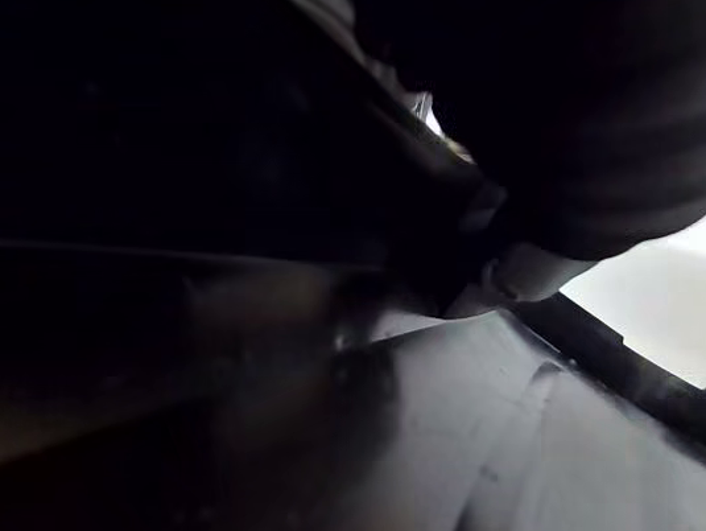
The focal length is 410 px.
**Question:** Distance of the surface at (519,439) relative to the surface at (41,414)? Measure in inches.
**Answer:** Approximately 3.8 in.

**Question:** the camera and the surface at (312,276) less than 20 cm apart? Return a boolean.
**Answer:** true

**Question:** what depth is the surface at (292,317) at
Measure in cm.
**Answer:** Its depth is about 8.1 cm.

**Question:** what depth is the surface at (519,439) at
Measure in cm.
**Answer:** I'd say 9.9 cm.

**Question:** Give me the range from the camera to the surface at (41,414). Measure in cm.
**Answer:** The depth is 4.6 cm.

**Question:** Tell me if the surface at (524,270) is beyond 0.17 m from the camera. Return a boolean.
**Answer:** false

